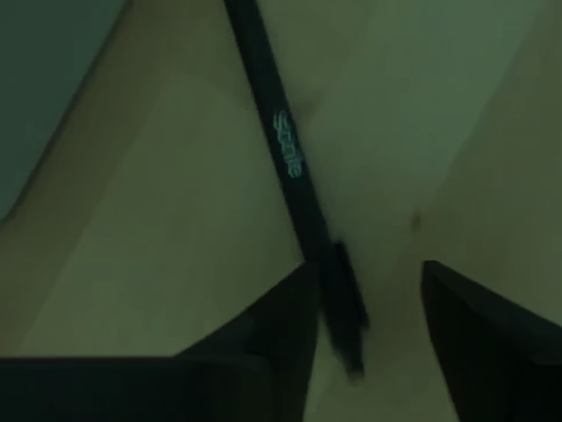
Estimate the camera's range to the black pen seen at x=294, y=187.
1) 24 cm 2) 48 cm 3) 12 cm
3) 12 cm

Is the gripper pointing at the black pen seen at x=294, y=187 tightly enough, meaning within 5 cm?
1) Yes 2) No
1) Yes

